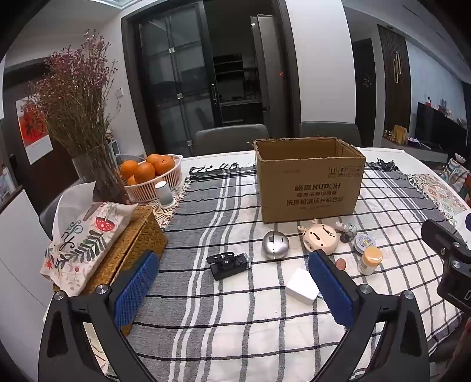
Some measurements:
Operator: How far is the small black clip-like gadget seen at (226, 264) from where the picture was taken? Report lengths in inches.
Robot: 11.6 inches
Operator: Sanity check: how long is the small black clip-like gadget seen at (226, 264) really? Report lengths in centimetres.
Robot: 6.9 centimetres
